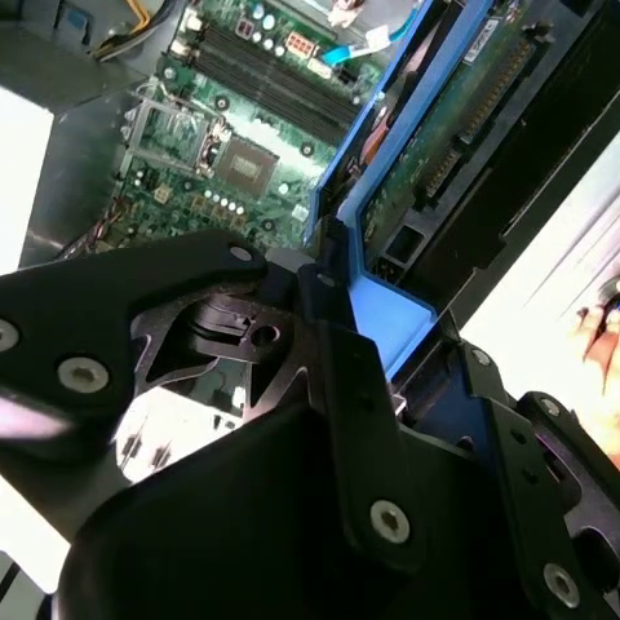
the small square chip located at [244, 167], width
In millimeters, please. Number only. 41
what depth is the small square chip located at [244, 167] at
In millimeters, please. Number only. 420
